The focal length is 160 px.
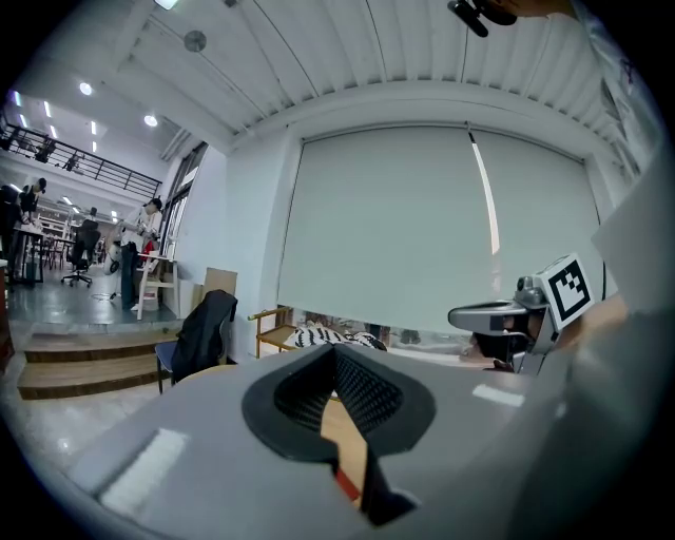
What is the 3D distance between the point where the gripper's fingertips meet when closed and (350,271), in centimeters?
110.3

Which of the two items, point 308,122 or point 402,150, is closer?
point 402,150

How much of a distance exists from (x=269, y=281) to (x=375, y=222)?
3.351 ft

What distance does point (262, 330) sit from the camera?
4.102 ft

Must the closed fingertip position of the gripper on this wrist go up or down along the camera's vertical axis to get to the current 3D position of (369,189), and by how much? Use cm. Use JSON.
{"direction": "up", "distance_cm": 69.0}

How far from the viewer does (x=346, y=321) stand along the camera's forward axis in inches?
52.16

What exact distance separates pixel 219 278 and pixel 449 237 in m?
2.12

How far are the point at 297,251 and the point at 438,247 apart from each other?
1.13 metres

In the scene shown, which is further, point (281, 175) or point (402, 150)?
point (281, 175)

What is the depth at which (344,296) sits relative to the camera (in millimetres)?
1202

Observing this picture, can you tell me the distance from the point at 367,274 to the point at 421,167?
3.281ft

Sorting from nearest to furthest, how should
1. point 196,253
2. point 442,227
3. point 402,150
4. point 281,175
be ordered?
point 442,227 < point 402,150 < point 281,175 < point 196,253

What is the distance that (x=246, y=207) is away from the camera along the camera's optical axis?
144.6 cm

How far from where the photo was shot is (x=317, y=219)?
4.444 feet

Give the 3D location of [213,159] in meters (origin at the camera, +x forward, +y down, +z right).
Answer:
(2.025, -1.833, -2.069)

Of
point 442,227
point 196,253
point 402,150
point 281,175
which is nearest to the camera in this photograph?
point 442,227

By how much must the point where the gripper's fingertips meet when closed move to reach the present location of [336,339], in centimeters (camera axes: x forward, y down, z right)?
(76.6, 37.4, 1.0)

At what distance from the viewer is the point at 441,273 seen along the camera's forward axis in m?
0.98

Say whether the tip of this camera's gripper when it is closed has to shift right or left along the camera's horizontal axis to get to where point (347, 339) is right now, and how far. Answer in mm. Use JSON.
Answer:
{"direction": "right", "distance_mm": 62}

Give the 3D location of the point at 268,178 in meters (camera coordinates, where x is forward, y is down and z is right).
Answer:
(1.380, -0.861, -0.644)

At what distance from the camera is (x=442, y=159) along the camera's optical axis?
1.02 meters

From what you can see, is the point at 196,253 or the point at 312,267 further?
the point at 196,253

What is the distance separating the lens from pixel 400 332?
3.921 ft

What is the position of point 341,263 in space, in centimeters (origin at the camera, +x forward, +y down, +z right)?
(123.9, -2.4, 5.7)

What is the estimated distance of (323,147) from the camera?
4.725ft

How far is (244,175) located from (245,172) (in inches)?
1.77

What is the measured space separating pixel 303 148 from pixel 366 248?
1.39m
